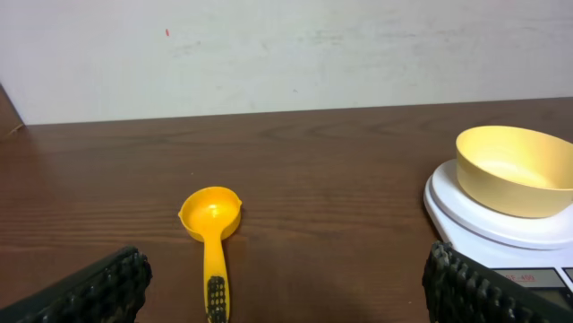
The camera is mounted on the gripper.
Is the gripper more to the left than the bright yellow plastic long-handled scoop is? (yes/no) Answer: no
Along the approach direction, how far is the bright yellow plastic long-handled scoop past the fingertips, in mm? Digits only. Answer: 203
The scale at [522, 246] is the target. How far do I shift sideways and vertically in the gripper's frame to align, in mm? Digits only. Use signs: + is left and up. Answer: [-210, -109]
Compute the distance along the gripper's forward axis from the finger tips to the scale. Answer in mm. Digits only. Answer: 128
